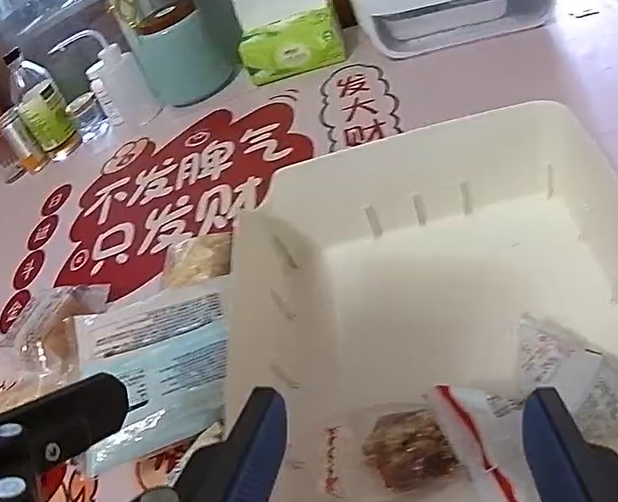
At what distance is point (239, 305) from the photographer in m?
0.316

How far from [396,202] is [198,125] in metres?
0.379

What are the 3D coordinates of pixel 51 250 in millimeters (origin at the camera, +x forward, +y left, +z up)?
(610, 328, 3)

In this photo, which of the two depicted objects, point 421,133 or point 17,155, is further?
point 17,155

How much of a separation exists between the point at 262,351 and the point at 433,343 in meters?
0.114

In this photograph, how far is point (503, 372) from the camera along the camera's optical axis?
1.008 ft

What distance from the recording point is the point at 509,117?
34.8 cm

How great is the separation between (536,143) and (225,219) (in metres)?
0.301

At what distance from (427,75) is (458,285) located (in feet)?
1.043

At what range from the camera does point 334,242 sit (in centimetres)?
42.5

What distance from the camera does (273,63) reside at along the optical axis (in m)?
0.668

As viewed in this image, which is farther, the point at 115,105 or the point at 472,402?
the point at 115,105

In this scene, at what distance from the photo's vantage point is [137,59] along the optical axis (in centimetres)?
71.3

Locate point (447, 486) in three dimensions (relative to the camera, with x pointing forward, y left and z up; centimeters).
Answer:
(27.2, -7.6, -13.6)

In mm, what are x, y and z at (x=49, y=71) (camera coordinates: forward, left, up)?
(778, 451, 298)

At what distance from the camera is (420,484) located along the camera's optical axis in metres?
0.275

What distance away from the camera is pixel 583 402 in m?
0.253

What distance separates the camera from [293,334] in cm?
37.4

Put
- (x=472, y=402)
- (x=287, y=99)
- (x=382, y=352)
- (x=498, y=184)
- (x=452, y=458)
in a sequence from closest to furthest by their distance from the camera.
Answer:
(x=472, y=402) < (x=452, y=458) < (x=382, y=352) < (x=498, y=184) < (x=287, y=99)

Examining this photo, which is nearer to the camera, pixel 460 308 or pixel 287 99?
pixel 460 308

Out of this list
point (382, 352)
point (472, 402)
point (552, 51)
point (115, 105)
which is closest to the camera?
point (472, 402)

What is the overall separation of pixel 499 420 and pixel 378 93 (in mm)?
446
